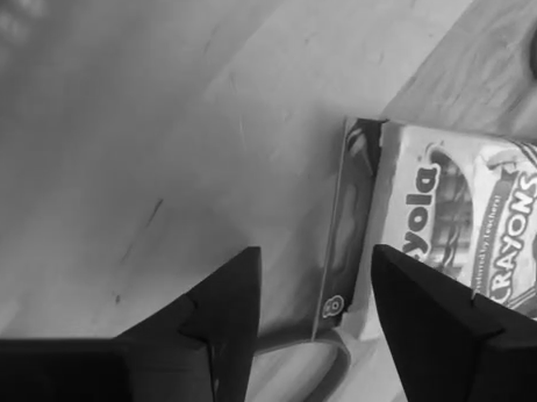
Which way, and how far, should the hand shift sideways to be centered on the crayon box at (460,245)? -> 1.9 inches to the right.
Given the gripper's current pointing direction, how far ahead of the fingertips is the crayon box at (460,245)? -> 0.6 inches.
